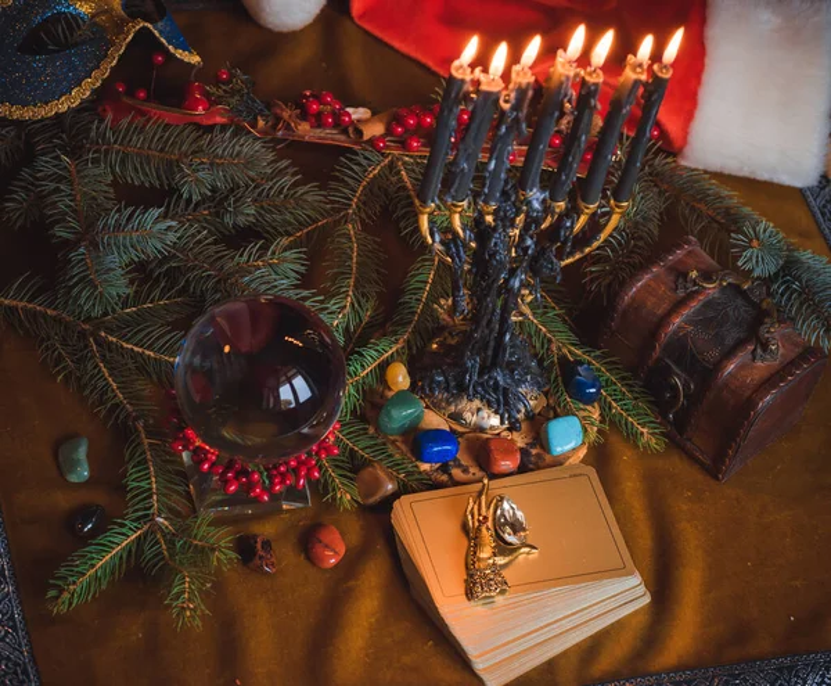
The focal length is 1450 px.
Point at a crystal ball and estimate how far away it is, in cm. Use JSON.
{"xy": [261, 377], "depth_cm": 84.4}
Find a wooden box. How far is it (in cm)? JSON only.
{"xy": [711, 358], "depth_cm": 93.1}
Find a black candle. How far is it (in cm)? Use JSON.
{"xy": [646, 121], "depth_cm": 79.8}
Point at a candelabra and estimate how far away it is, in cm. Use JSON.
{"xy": [522, 215], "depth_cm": 83.6}
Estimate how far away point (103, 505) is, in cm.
92.7
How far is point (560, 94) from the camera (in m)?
0.777
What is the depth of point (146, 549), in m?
0.884
